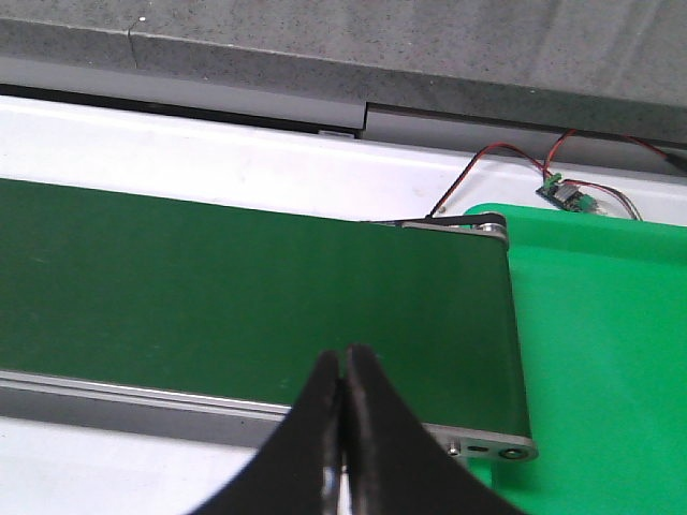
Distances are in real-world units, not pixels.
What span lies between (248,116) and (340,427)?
0.52 metres

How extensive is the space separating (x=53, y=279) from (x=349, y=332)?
19.1 centimetres

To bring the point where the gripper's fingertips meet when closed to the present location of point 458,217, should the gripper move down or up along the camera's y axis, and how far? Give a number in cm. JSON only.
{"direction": "up", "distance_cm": 5.3}

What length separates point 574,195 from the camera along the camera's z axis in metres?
0.51

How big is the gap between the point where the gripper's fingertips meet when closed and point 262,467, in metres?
0.05

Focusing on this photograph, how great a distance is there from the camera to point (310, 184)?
51.2 centimetres

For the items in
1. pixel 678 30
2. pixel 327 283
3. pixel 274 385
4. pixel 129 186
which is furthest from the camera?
pixel 678 30

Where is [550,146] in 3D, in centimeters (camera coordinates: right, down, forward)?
(21.7, -10.2, 54.8)

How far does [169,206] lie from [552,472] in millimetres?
318

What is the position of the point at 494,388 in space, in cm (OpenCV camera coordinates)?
(9.0, 8.4, 31.1)

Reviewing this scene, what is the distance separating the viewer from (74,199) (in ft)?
1.26

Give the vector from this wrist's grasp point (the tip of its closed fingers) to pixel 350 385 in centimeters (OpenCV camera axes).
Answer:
(-0.1, -0.7, -2.3)

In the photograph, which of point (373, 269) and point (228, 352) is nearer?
point (228, 352)

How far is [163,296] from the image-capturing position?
0.34 meters

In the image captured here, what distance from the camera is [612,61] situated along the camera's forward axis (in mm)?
522

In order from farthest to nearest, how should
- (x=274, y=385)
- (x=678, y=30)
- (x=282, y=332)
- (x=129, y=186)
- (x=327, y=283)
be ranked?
(x=678, y=30), (x=129, y=186), (x=327, y=283), (x=282, y=332), (x=274, y=385)

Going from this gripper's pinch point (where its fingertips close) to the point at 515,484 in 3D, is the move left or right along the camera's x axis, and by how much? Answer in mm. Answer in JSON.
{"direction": "right", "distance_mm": 109}

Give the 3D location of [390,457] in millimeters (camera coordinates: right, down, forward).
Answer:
(7, 29, 71)

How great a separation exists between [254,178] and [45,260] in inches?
8.32

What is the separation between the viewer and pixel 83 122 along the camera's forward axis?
1.793 feet

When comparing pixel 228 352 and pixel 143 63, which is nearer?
pixel 228 352

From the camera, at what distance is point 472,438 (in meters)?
0.29

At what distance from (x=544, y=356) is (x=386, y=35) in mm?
332

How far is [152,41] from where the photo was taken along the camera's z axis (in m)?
0.49

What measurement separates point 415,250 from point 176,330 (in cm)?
17.0

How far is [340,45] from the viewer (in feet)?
1.66

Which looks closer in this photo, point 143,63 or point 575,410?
point 575,410
